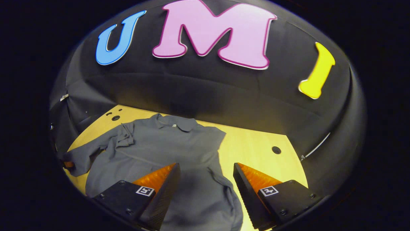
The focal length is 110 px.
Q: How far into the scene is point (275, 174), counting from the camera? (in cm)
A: Around 26.0 centimeters.
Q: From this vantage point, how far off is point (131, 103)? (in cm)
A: Somewhere near 48.7 centimeters.
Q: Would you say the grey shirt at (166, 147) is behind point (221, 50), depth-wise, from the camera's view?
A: yes
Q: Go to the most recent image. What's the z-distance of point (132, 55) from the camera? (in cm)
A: The camera is 26.1 centimeters from point (132, 55).
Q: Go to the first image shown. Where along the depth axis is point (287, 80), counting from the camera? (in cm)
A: That's 25.9 centimeters.
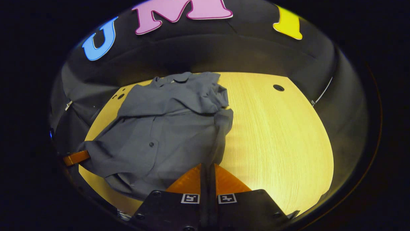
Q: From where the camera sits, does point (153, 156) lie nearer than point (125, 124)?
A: yes
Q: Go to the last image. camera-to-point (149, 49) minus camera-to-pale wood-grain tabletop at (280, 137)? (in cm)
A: 9.8 centimeters farther.
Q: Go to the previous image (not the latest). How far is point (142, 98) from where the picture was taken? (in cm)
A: Its depth is about 44.0 centimeters.
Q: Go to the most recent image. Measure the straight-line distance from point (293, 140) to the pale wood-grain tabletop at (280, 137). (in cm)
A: The distance is about 4.8 centimeters.
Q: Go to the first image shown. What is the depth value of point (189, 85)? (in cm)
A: Close to 35.1 centimeters.
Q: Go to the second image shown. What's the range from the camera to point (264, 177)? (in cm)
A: I'd estimate 16.5 centimeters.
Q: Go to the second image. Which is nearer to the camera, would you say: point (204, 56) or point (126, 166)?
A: Closer: point (126, 166)
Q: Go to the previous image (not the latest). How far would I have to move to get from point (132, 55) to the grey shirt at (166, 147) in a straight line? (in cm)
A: Around 40.3 centimeters.
